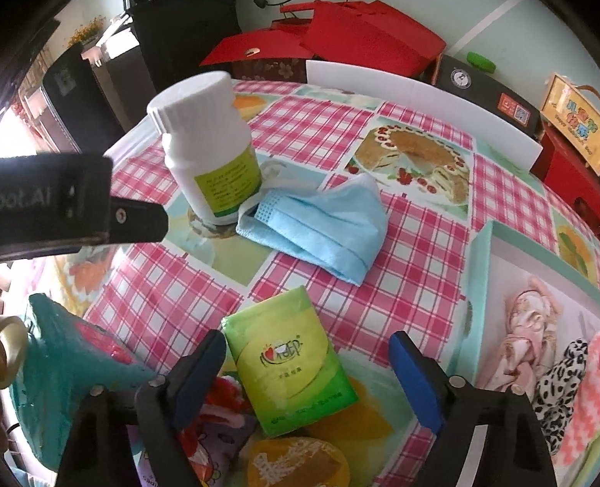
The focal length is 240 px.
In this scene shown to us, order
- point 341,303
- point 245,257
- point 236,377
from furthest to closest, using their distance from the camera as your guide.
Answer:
point 245,257
point 341,303
point 236,377

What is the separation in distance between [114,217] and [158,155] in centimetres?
22.1

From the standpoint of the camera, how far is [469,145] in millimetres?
212

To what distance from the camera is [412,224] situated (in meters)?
0.16

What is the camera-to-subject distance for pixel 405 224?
0.530ft

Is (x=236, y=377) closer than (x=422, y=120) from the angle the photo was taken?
Yes

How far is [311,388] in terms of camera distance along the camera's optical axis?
0.09m

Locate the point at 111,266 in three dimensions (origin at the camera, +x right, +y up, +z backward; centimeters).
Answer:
(-16.9, -1.6, -16.2)

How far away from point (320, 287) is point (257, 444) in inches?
3.79

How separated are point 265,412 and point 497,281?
170mm

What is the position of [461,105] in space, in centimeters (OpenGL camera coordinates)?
(22.8, 20.8, -23.9)

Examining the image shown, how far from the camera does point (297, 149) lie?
8.45 inches

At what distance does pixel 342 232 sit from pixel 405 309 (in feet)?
0.19

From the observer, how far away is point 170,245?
0.17m

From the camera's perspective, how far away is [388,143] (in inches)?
8.39

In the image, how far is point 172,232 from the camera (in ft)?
0.57

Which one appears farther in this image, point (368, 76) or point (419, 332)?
point (368, 76)
